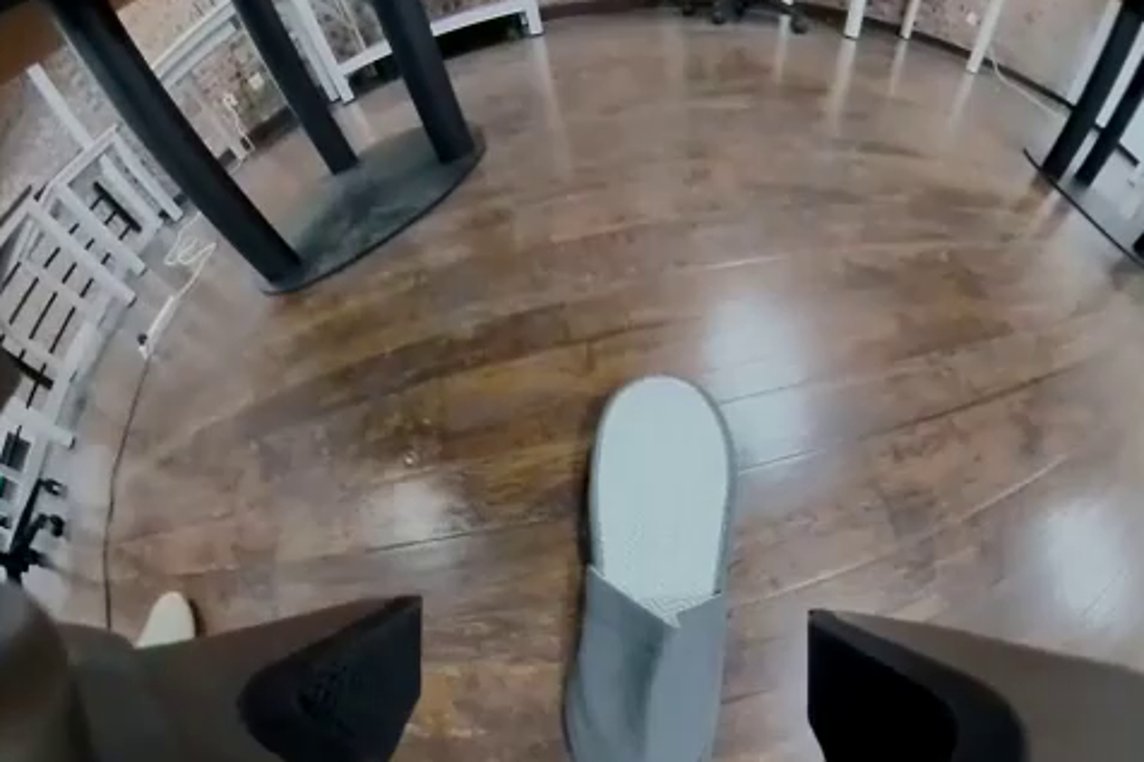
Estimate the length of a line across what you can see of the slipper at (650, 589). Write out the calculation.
Actual size: about 10.1 cm
Edge pixels: (585, 582), (724, 597)
Apparent size = sqrt((724 - 585)^2 + (597 - 582)^2) = 140 px
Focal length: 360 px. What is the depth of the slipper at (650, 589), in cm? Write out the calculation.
Depth = focal length * actual size / apparent size = 360 * 10.1 / 140 = 26.0 cm
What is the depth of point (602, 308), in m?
0.396
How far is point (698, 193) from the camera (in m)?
0.468
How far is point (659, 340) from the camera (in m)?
0.373
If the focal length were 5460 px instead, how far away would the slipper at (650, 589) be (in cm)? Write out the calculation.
Depth = focal length * actual size / apparent size = 5460 * 10.1 / 140 = 393.9 cm
